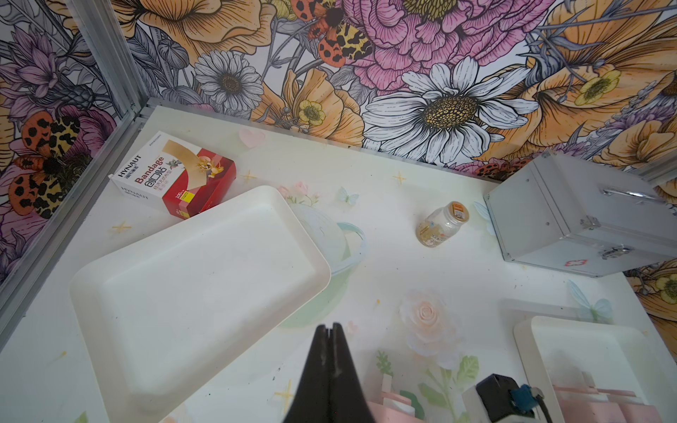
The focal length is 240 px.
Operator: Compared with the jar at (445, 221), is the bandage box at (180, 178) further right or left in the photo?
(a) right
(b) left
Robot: b
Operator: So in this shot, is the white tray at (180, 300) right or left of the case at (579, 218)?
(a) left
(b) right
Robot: a
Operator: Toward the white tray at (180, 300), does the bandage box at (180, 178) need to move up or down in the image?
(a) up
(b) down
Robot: b
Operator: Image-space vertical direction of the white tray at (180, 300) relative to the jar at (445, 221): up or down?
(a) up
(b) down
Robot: b
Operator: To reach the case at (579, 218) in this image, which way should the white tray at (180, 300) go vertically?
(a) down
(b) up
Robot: b
